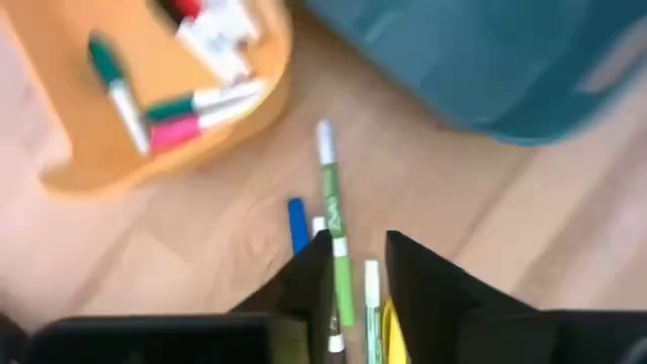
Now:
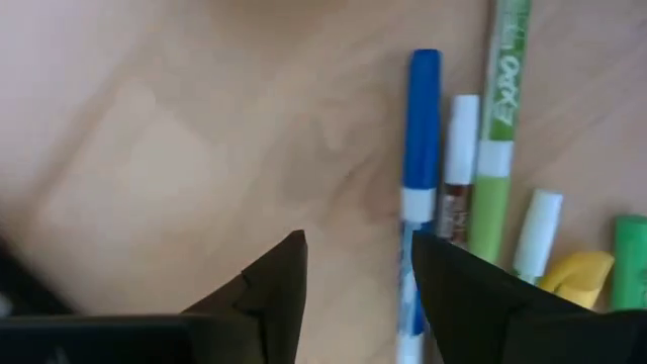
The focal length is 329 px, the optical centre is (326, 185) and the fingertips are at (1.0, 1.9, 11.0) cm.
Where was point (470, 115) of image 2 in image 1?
[321, 225]
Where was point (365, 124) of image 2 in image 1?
[272, 236]
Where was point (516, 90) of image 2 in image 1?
[338, 212]
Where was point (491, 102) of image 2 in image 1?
[329, 219]
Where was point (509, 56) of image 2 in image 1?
[331, 197]
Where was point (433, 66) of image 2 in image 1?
[298, 204]
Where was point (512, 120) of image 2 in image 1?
[340, 227]
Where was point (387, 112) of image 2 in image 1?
[281, 229]
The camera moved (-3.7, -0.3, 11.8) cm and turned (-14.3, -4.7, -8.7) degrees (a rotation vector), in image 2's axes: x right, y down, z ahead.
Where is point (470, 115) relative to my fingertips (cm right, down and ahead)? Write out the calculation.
In image 1: (321, 225)
Lens distortion: small
Without the rotation = (321, 225) rotated by (14.3, 4.7, 8.7) degrees = (348, 144)
Disparity in x = 348 - 470 = -122 px
Pixels from centre = 348 - 326 = 22 px
Depth = (focal length * move right - pixels from centre * move ahead) / disparity = (329 * (-3.7) - 22 * 11.8) / (-122) = (-1217.3 - 259.6) / (-122) = -1476.9 / (-122) = 12.1 cm
Right of the camera = (x - centre x) * depth / focal length = (470 - 326) * 12.1 / 329 = 5.3 cm
Down from the camera = (y - centre y) * depth / focal length = (115 - 185) * 12.1 / 329 = -2.6 cm
Offset = (right, down, depth) - fingertips = (5.3, -2.6, 12.1) - (1.0, 1.9, 11.0) = (4.3, -4.5, 1.1) cm
If I closed now, would that point be between the fingertips? no
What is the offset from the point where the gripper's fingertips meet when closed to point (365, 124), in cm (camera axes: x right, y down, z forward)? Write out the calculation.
In image 1: (272, 236)
Lens distortion: small
Without the rotation = (272, 236) rotated by (14.3, 4.7, 8.7) degrees = (299, 147)
Disparity in x = 299 - 365 = -66 px
Pixels from centre = 299 - 326 = -27 px
Depth = (focal length * move right - pixels from centre * move ahead) / disparity = (329 * (-3.7) - (-27) * 11.8) / (-66) = (-1217.3 - (-318.6)) / (-66) = -898.7 / (-66) = 13.6 cm
Right of the camera = (x - centre x) * depth / focal length = (365 - 326) * 13.6 / 329 = 1.6 cm
Down from the camera = (y - centre y) * depth / focal length = (124 - 185) * 13.6 / 329 = -2.5 cm
Offset = (right, down, depth) - fingertips = (1.6, -2.5, 13.6) - (1.0, 1.9, 11.0) = (0.6, -4.4, 2.6) cm
If I closed now, would that point be between the fingertips? no
